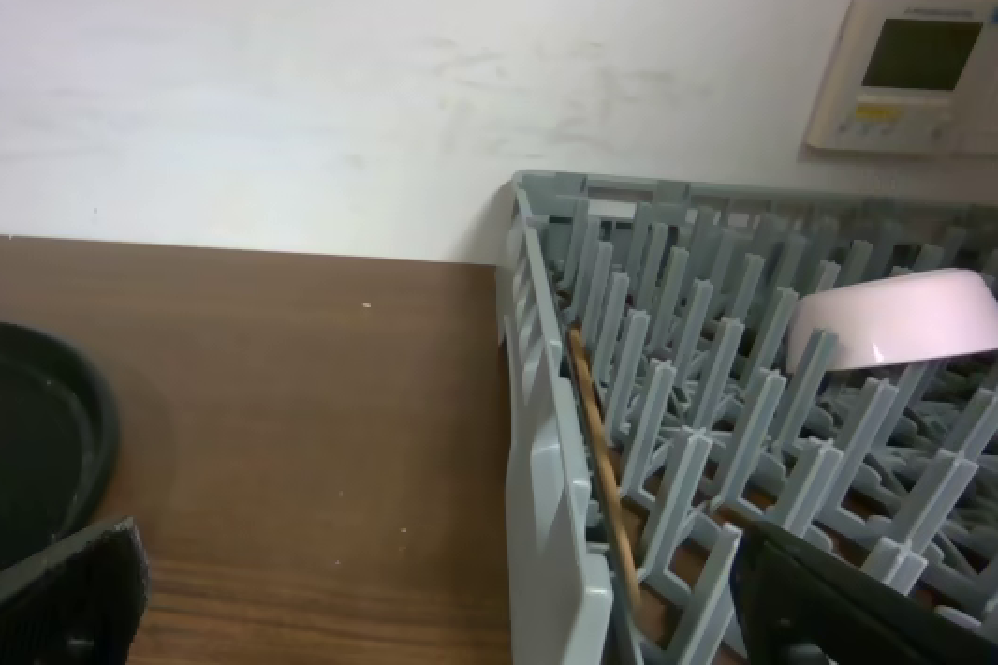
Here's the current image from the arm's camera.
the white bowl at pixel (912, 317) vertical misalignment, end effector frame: Down by 6.2 cm.
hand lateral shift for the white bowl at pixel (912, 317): Right by 26.4 cm.
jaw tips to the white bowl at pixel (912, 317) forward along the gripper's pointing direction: 23.4 cm.
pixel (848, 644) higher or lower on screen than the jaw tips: Lower.
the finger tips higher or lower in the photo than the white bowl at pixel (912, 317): Lower.
